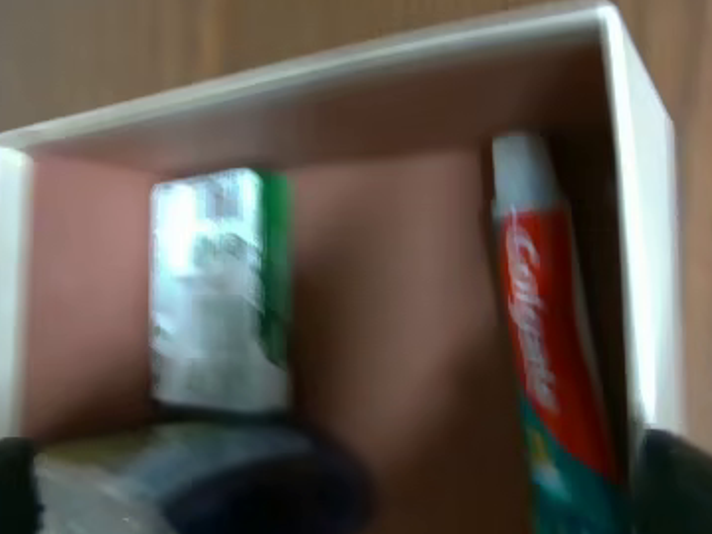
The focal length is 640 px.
How far away does pixel (675, 285) sit from the point where this was shot, in mm?
Somewhere near 180 mm.
what is distance of pixel (355, 169) to the camera
Measure in mm.
The camera is 231 mm from pixel (355, 169).
What's the range from the camera to pixel (643, 349), in mm?
About 107 mm from the camera.
